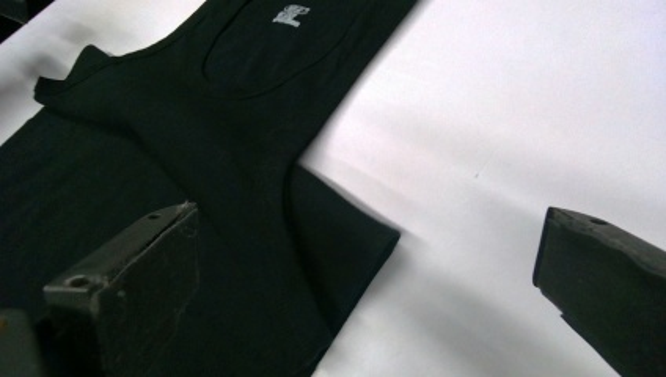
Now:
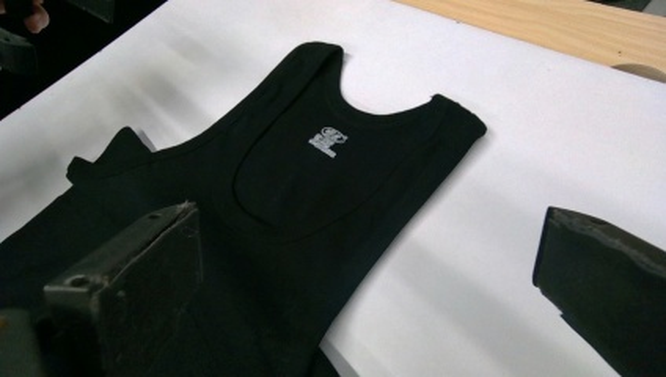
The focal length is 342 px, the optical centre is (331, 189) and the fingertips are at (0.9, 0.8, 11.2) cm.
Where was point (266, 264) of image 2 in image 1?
[240, 117]
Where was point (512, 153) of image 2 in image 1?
out of view
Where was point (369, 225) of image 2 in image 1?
[337, 66]
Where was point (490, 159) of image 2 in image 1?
out of view
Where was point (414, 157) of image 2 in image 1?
[374, 7]
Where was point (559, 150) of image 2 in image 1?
out of view
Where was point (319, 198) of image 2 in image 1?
[287, 59]
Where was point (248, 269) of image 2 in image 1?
[223, 124]
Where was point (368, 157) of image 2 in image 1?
[331, 18]
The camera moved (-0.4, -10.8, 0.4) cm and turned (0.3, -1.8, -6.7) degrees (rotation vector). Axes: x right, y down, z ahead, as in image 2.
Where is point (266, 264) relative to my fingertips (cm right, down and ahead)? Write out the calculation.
In image 1: (240, 117)
Lens distortion: small
Corrected for the turn = (240, 117) rotated by (-0.3, 1.8, 6.7) degrees = (260, 110)
Disparity in y = 110 − 264 = -154 px
Pixels from centre = 110 − 189 = -79 px
Depth = (focal length × move down − pixels from centre × move ahead) ÷ disparity = (342 × (-10.8) − (-79) × 0.4) ÷ (-154) = (-3693.6 − (-31.6)) ÷ (-154) = -3662 ÷ (-154) = 23.8 cm
Right of the camera = (x − centre x) × depth ÷ focal length = (266 − 331) × 23.8 ÷ 342 = -4.5 cm
Down from the camera = (y − centre y) × depth ÷ focal length = (264 − 189) × 23.8 ÷ 342 = 5.2 cm
Offset = (right, down, depth) − fingertips = (-4.5, 5.2, 23.8) − (0.9, 0.8, 11.2) = (-5.4, 4.4, 12.6) cm
Between the fingers? no
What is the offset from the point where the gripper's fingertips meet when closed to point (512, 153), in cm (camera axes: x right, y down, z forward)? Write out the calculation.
In image 1: out of view, so can't triangulate
Depth by eye ≈ 23.8 cm
Right of the camera = (x − centre x) × depth ÷ focal length = (512 − 331) × 23.8 ÷ 342 = 12.6 cm
Down from the camera = (y − centre y) × depth ÷ focal length = (153 − 189) × 23.8 ÷ 342 = -2.5 cm
Offset = (right, down, depth) − fingertips = (12.6, -2.5, 23.8) − (0.9, 0.8, 11.2) = (11.7, -3.3, 12.6) cm
Between the fingers? no
